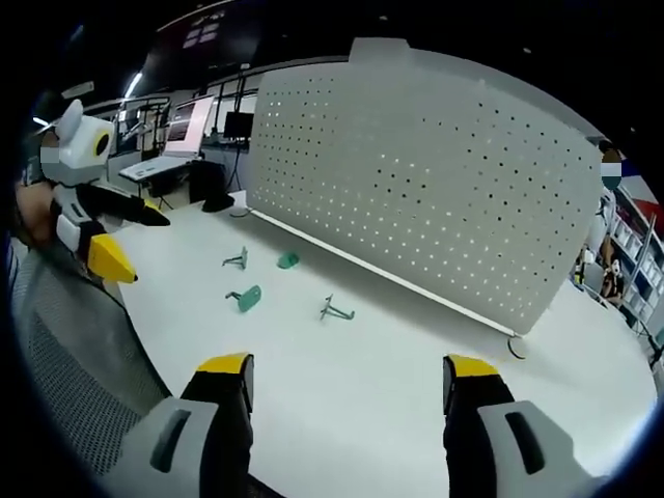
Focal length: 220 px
Question: How far away from the viewer does the surface at (224, 183) sit?
Answer: It's 221.1 cm away.

Question: The surface at (348, 370) vs the surface at (299, 311), which is nearer the lens?
Answer: The surface at (348, 370), by the look of it.

Question: Estimate how far from the lens the surface at (220, 106) is.
Answer: 393.3 cm, roughly.

